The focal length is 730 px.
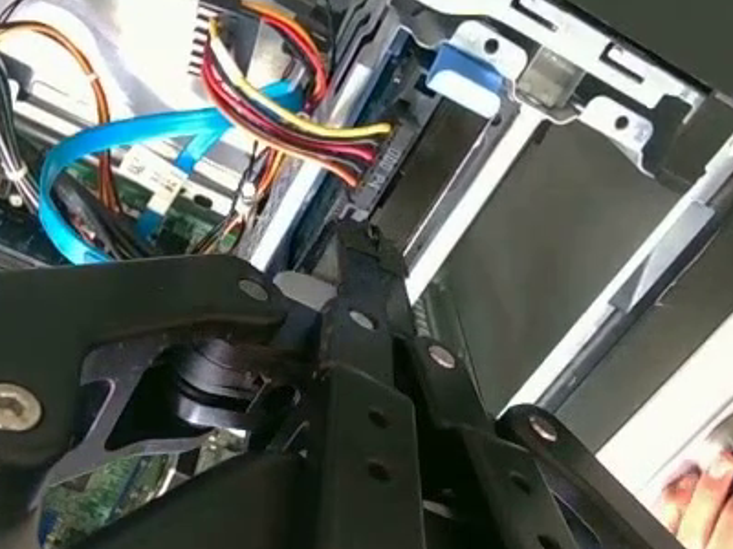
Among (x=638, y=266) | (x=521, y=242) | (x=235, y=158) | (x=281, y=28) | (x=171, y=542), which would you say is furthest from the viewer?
(x=235, y=158)

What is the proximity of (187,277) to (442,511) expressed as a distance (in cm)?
4.9

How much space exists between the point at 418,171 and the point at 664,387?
0.273 feet

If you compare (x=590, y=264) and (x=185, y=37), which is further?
(x=185, y=37)

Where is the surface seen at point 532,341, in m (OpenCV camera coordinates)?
(0.056, 0.023, 0.251)

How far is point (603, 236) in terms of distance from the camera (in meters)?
0.228

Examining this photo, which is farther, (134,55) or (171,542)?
(134,55)

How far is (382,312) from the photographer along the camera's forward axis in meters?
0.132

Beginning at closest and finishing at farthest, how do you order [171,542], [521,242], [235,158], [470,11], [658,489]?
[171,542] < [470,11] < [521,242] < [235,158] < [658,489]

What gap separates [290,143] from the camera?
174mm

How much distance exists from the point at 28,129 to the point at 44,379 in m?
0.279

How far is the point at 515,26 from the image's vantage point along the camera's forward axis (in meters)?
0.151

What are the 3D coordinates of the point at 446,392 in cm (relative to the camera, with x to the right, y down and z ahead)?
(1.3, 1.9, 11.7)

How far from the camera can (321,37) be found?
0.906ft

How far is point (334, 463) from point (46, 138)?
289 mm

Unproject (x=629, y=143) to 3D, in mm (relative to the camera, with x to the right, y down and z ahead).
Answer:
(60, -30, 175)

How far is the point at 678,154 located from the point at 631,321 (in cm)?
4.1

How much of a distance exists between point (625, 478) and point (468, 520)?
0.387m

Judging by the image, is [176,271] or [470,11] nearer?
[176,271]

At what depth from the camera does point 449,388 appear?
0.388 feet

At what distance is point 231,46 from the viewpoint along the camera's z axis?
18.3 centimetres

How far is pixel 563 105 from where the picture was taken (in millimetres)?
176

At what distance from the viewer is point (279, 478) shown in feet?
0.269
